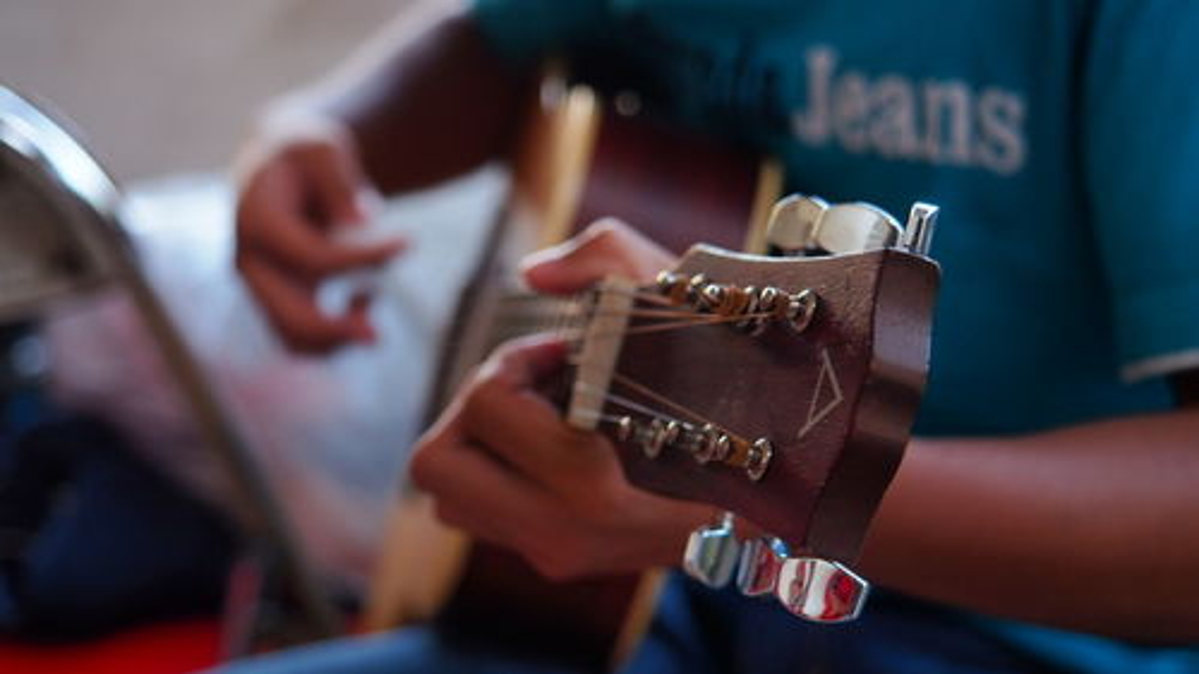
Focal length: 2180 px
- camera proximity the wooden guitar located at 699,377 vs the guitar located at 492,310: the wooden guitar
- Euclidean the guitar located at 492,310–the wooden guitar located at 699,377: 605 mm
